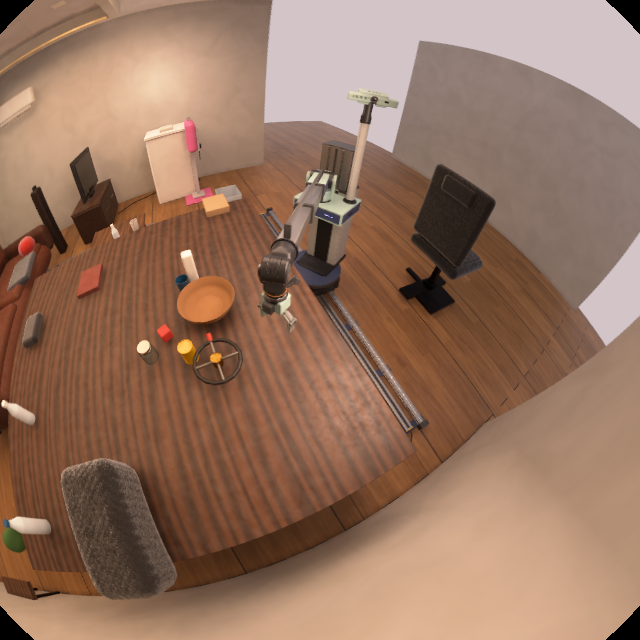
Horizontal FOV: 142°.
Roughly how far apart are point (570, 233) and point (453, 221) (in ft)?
9.89

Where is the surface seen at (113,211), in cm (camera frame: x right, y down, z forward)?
(-297.7, -156.4, 265.7)

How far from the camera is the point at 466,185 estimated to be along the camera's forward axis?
1.31 meters

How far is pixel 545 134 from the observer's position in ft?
6.69

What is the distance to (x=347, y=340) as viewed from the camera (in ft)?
6.31

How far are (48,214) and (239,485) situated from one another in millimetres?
3860

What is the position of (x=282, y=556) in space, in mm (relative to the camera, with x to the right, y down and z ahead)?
(-213, 1345, 1024)

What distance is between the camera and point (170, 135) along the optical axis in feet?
7.46

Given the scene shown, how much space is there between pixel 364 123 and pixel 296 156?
391.8 cm

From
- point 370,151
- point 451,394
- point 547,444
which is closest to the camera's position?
point 547,444

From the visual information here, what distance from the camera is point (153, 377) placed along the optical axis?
852mm

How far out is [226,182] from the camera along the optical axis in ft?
11.15

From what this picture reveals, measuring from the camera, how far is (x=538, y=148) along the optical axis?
89.31 inches

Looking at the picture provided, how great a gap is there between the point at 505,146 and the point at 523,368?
3533 mm

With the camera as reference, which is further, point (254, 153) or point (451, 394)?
point (254, 153)

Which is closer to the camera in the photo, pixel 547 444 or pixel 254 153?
pixel 547 444

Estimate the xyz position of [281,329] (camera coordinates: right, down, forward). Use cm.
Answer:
(-15.8, 3.9, 105.5)

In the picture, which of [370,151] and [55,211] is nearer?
[55,211]

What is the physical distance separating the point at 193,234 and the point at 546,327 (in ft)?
12.36

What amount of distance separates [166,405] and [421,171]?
5778 millimetres

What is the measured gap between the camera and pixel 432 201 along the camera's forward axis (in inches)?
63.12

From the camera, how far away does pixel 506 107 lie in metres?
2.33

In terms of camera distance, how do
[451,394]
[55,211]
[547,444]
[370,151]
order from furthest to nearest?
[370,151]
[55,211]
[451,394]
[547,444]
